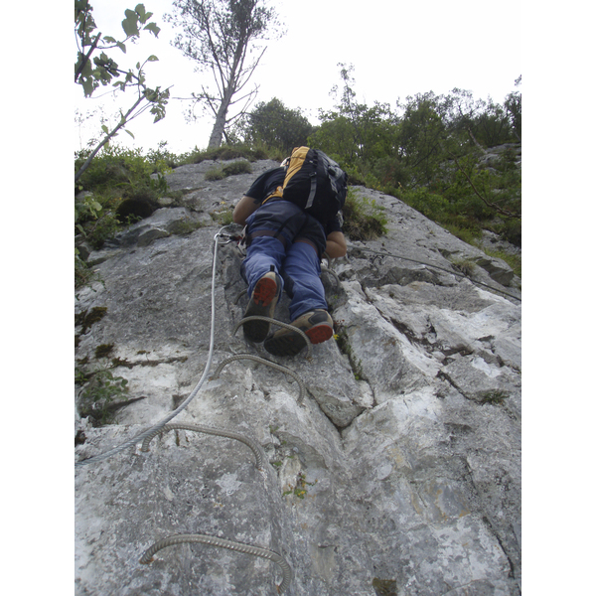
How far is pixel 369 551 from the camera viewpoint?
6.31 feet

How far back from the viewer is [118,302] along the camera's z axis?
11.1ft

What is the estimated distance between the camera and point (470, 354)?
120 inches

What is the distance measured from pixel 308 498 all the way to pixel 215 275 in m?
2.10

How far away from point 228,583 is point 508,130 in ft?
83.5

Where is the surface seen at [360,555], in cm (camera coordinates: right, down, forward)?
(33, 137, 190)

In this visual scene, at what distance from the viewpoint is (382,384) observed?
2.84m

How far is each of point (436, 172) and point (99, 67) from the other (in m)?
10.0

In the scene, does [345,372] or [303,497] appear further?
[345,372]

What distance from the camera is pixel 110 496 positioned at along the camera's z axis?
1.70 meters

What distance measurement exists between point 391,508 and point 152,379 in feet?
5.80

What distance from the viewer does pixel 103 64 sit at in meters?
1.79

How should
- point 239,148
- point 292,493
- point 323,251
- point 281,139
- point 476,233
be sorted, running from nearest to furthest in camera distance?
point 292,493 → point 323,251 → point 476,233 → point 239,148 → point 281,139

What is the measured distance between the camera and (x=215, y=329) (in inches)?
118

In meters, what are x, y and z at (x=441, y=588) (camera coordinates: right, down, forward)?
(0.71, 1.43, 1.76)

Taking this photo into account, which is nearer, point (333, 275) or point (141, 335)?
point (141, 335)

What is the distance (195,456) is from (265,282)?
1262 millimetres

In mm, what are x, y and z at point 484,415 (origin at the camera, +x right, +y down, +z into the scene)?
(1267, 801, 2424)

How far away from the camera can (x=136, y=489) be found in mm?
1731

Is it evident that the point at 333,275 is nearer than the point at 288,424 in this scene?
No

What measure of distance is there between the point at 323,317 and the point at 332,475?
3.58ft

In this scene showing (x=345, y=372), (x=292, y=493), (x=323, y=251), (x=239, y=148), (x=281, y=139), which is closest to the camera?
(x=292, y=493)

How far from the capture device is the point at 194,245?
4168 mm
